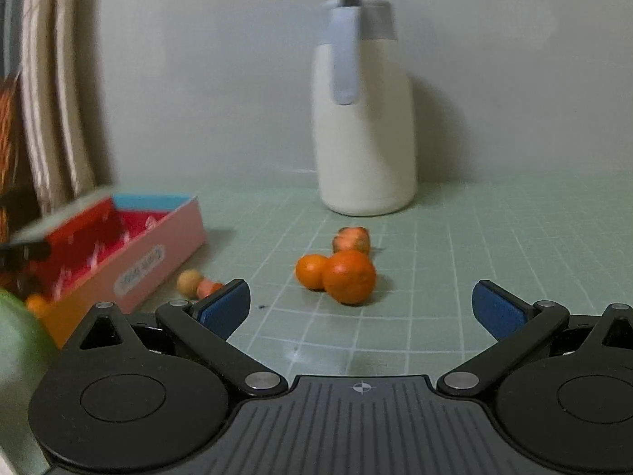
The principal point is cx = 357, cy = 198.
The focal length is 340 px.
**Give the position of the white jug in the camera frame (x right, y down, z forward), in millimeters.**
(-1, -150, 334)

